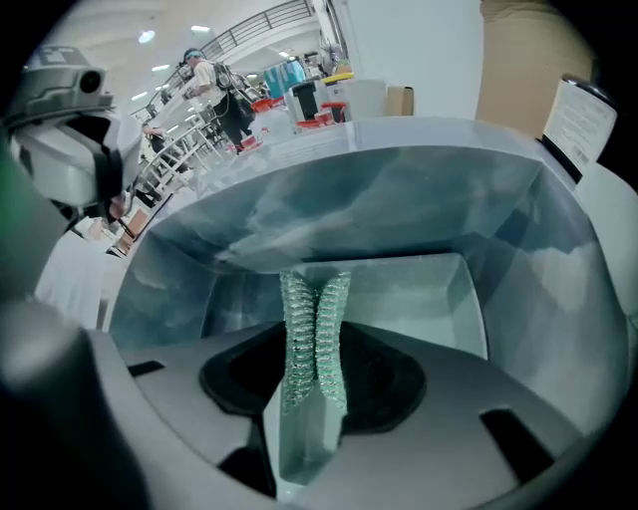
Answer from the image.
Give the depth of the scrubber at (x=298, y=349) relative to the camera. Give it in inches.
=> Maybe 3.1 inches.
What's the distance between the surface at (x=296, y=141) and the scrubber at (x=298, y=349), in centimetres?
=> roughly 12.9 centimetres
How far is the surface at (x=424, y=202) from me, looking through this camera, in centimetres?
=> About 7.4 centimetres.
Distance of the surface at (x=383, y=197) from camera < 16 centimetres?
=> yes
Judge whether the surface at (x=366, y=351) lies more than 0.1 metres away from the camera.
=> no
